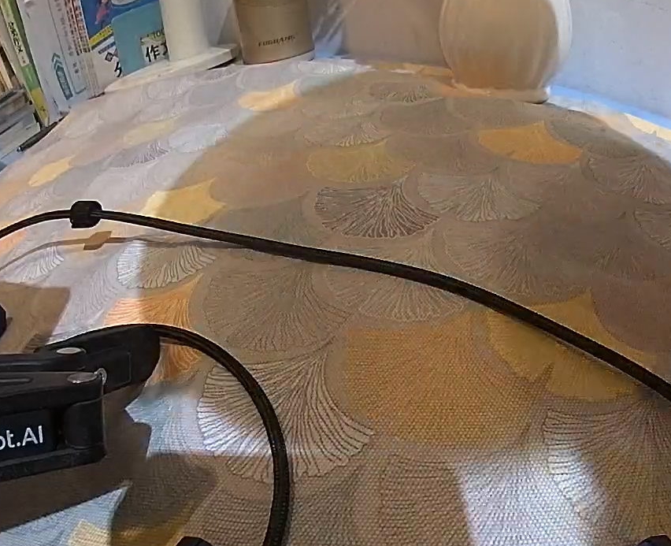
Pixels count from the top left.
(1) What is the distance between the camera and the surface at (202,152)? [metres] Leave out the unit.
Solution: 0.28
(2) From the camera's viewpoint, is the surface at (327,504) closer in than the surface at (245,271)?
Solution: Yes
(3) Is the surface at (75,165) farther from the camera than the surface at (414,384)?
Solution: Yes
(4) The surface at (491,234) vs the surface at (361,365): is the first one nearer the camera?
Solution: No
